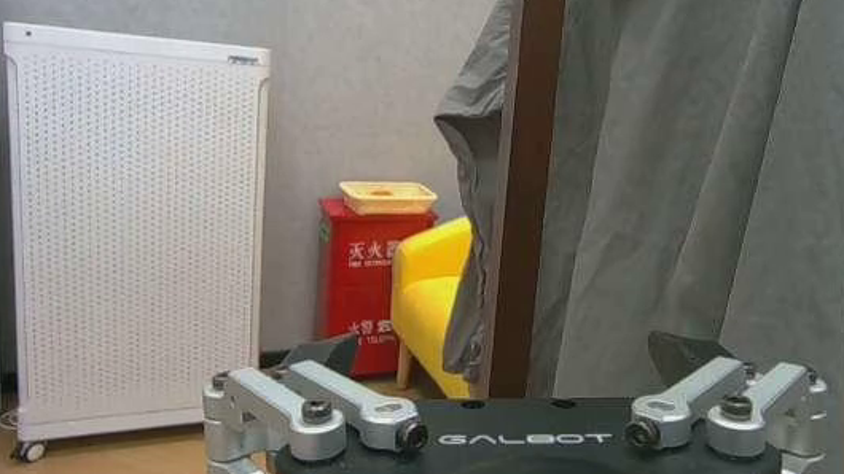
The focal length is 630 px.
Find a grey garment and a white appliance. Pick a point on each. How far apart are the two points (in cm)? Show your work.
Grey garment: pixel (672, 128), depth: about 43.1 cm
White appliance: pixel (139, 132), depth: about 141.6 cm
Offset across the image: about 90.2 cm
Depth offset = 141.6 - 43.1 = 98.5 cm
Total distance = sqrt(offset across the image^2 + depth offset^2) = sqrt(90.2^2 + 98.5^2) = 133.6 cm
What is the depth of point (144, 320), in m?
1.492
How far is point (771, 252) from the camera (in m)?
0.323
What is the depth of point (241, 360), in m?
1.603
